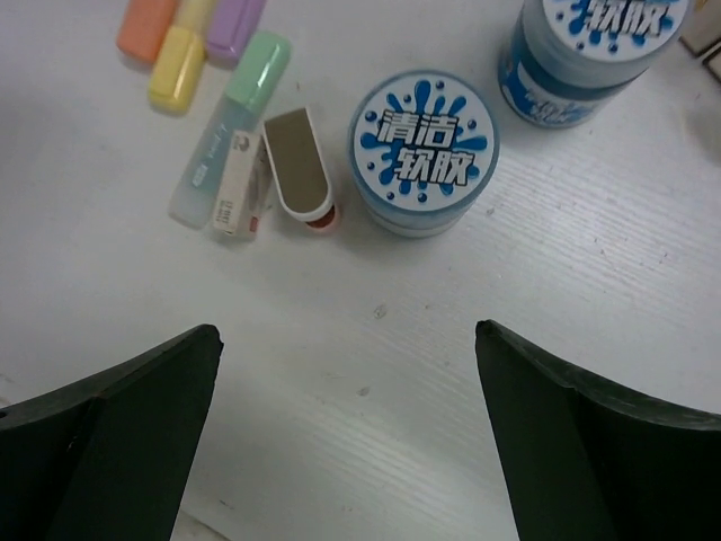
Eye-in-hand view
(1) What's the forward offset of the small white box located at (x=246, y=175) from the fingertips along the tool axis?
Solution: ~0.108 m.
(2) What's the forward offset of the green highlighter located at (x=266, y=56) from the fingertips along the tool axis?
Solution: ~0.171 m.
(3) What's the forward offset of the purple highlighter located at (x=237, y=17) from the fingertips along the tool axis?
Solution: ~0.191 m.
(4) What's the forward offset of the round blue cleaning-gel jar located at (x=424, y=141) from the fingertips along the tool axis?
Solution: ~0.080 m.
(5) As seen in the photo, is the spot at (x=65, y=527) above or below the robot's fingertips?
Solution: Below.
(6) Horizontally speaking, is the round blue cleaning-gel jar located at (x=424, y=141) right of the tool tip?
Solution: Yep.
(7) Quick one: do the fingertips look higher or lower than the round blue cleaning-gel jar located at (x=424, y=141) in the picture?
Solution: Lower.
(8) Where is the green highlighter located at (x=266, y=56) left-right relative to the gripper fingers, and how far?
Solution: 0.048 m to the left.
